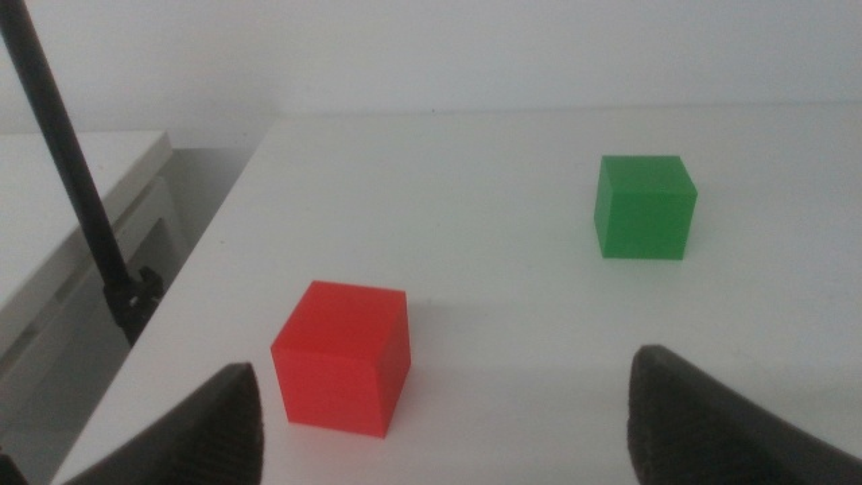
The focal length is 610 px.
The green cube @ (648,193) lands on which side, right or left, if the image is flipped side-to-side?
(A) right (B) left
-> (B) left
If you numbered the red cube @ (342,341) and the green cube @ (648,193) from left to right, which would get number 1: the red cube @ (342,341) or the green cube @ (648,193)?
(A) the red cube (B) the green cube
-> (A) the red cube
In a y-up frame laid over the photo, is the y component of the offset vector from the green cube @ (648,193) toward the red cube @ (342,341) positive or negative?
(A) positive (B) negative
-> (B) negative
